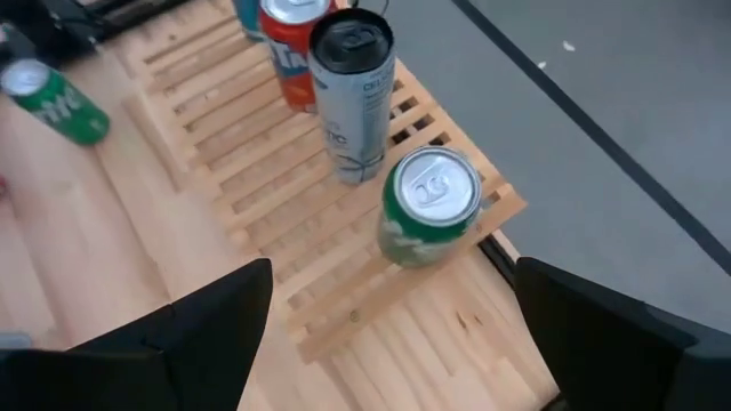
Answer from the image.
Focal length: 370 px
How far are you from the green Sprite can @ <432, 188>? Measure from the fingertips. About 10.1 centimetres straight-line.
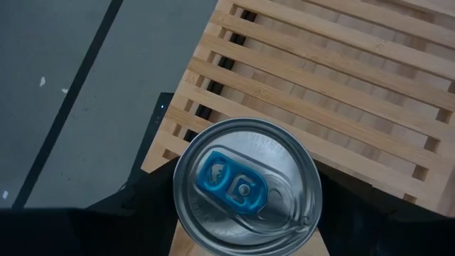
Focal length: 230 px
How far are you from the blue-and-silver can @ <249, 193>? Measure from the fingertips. About 3.4 centimetres straight-line.
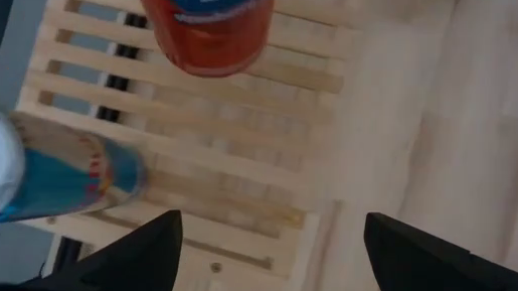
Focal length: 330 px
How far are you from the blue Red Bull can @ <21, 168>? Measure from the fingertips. About 10.4 centimetres straight-line.
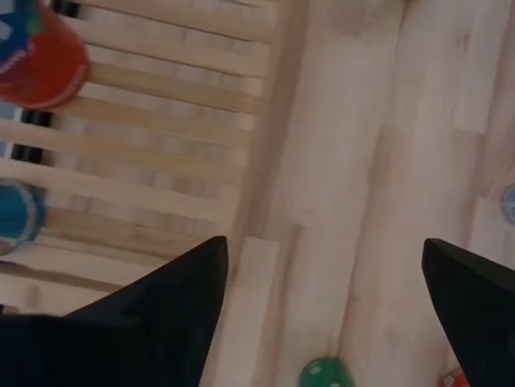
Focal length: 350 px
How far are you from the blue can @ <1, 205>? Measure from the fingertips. About 20.7 centimetres straight-line.
